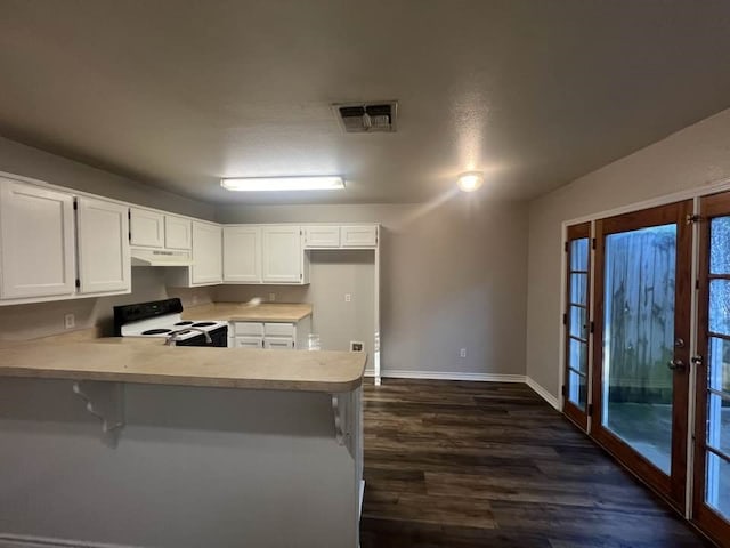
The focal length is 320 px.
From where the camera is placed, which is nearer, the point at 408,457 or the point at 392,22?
the point at 392,22

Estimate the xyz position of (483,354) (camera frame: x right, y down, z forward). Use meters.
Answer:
(1.69, 1.15, 4.55)

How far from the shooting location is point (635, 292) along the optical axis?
2.61 m

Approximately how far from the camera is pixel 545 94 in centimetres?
164

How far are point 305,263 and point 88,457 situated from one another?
3.05 metres

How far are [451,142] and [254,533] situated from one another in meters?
2.69

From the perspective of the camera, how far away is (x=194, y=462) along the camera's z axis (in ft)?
5.61

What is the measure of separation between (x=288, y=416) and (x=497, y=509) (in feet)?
5.35

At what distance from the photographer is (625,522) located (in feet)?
6.72

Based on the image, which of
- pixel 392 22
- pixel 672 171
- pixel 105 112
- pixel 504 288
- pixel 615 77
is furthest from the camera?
pixel 504 288

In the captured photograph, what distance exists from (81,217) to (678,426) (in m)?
4.47

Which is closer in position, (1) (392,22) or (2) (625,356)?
(1) (392,22)

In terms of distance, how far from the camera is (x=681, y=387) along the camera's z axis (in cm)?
212

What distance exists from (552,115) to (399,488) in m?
2.70

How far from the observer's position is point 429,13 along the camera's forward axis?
3.68 feet

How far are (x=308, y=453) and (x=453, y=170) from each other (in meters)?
2.60

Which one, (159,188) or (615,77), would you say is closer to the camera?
(615,77)

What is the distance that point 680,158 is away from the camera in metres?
2.11

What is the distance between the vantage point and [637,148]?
242 centimetres

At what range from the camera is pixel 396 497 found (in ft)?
7.38

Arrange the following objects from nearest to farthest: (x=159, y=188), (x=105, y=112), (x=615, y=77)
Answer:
(x=615, y=77)
(x=105, y=112)
(x=159, y=188)

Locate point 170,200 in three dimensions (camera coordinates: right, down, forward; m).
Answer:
(-2.40, -0.91, 3.91)

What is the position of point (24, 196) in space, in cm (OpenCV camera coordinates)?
(-214, -49, 200)
